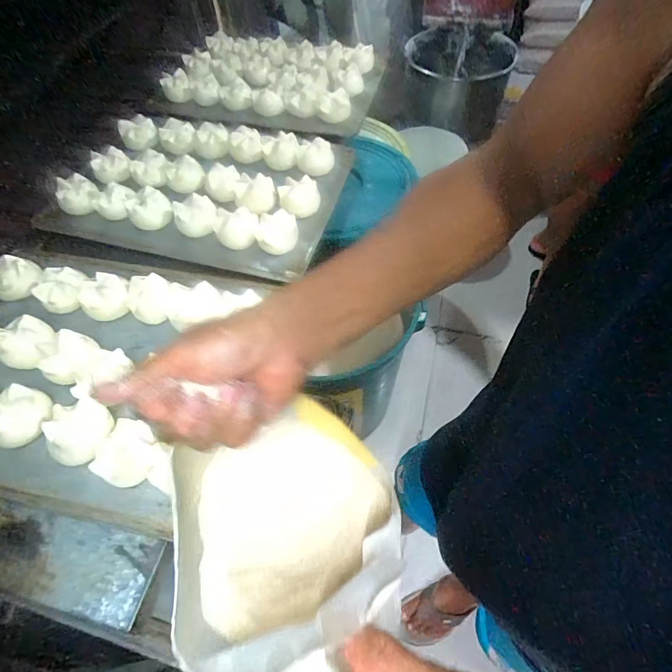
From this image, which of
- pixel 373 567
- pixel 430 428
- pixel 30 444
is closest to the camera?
pixel 373 567

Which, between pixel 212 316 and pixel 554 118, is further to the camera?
pixel 212 316

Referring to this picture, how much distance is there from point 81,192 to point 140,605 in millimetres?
566

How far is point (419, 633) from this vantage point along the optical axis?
3.182 ft

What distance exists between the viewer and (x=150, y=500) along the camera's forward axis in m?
0.43

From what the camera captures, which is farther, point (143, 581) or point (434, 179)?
point (143, 581)

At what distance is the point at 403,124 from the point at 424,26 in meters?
0.43

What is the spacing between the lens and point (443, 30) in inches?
59.77

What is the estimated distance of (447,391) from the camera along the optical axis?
132.8 cm

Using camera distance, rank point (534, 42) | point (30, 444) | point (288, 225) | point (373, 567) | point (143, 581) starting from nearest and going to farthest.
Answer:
point (373, 567) → point (143, 581) → point (30, 444) → point (288, 225) → point (534, 42)

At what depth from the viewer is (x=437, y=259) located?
0.33m

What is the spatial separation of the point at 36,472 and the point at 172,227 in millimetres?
371

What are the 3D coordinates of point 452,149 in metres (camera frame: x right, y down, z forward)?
(0.449, -0.718, 1.601)

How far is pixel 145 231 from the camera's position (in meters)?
0.63

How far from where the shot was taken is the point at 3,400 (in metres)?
0.46

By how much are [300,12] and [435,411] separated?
146.9 cm

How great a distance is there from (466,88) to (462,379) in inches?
43.50

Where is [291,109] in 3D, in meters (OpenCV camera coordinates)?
(-0.083, -0.425, 0.784)

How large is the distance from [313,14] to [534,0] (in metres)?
1.32

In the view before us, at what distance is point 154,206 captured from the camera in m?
0.62

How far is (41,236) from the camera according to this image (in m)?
0.63

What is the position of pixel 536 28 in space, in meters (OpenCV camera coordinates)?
(1.042, -1.598, 2.161)
